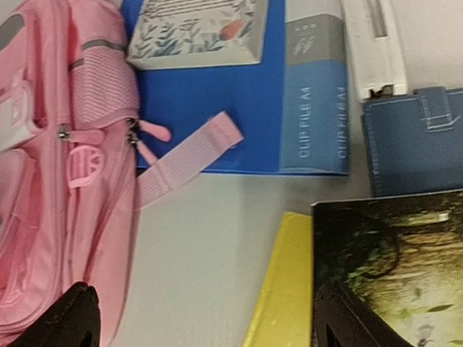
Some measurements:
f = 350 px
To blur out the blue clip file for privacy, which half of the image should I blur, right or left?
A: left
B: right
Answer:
B
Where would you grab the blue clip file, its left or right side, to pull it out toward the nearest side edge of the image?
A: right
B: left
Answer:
A
